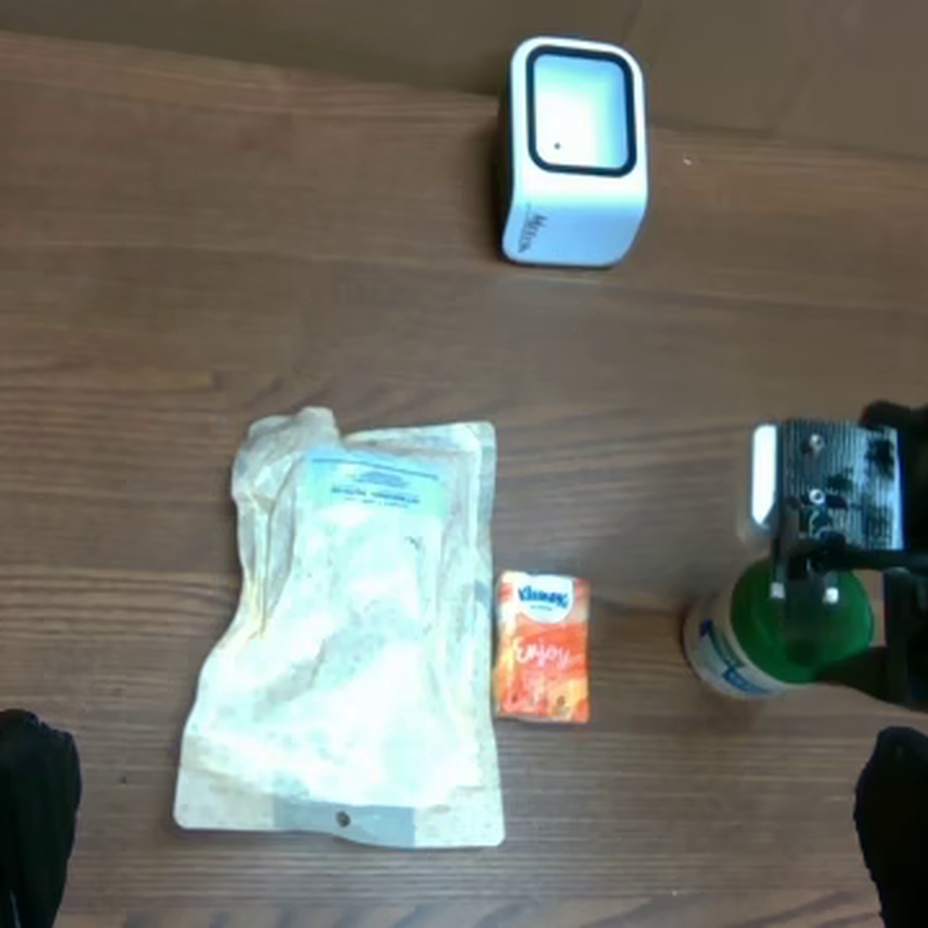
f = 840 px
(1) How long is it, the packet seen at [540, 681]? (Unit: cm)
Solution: 7.4 centimetres
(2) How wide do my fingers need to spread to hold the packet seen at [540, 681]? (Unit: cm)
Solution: 4.7 centimetres
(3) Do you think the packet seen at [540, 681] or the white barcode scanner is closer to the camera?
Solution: the packet
